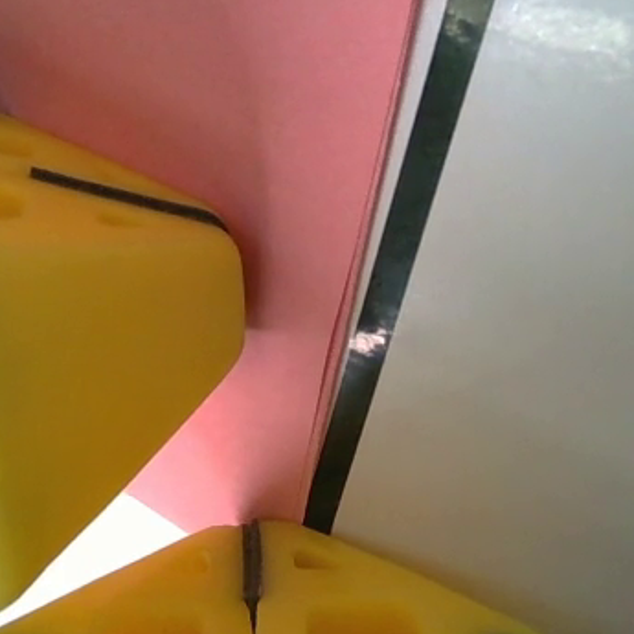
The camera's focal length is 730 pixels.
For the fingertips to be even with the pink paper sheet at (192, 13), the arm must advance 1.5 cm.
